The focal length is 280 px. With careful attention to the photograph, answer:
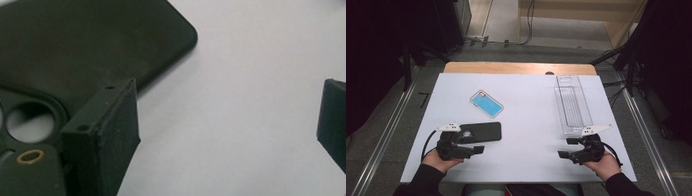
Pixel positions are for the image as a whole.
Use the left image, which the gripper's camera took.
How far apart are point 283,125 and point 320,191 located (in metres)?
0.051

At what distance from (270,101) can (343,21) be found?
173 mm

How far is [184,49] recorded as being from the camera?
180 millimetres

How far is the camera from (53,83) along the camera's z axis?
0.449 ft

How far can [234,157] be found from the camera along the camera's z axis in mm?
170

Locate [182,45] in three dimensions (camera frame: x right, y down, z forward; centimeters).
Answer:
(0.7, -3.4, 18.0)

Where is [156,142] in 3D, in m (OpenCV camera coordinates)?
(-0.008, 0.024, 0.156)

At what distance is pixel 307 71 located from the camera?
0.232 m

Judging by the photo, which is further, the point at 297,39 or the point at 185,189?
the point at 297,39

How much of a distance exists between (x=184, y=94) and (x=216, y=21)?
7.4cm

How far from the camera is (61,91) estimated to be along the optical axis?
0.448 feet

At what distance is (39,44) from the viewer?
0.469ft

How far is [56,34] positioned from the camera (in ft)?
0.486

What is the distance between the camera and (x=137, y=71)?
0.518 feet

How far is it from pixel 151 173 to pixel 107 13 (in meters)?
0.094

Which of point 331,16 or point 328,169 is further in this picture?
point 331,16

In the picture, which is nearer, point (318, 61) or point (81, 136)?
point (81, 136)
